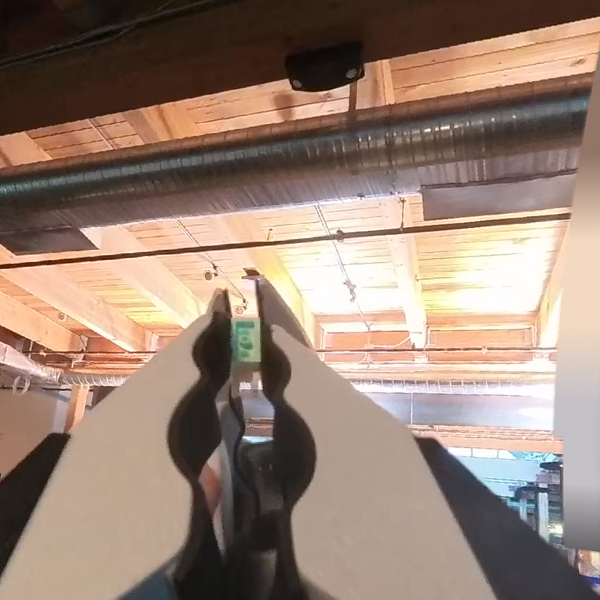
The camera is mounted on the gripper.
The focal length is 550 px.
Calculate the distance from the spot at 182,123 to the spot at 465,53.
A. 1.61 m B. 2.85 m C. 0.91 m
A. 1.61 m
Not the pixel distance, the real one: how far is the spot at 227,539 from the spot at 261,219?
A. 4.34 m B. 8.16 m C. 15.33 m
A. 4.34 m
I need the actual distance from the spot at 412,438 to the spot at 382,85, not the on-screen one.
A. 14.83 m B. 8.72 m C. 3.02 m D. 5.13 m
C. 3.02 m
